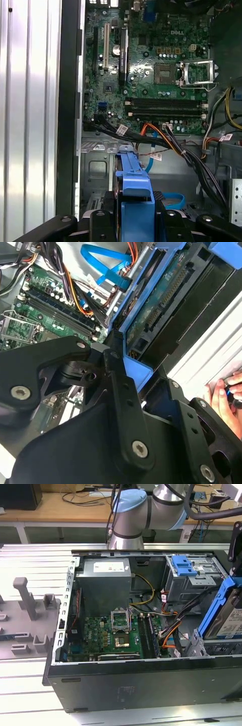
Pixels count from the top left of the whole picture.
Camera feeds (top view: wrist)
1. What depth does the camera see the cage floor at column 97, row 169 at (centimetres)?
40.4
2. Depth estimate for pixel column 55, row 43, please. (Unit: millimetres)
416
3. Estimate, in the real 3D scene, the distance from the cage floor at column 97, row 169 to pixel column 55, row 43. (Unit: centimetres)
27.6
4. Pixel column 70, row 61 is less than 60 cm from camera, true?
yes
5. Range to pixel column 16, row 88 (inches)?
16.1
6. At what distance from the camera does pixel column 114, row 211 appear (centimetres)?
12.3
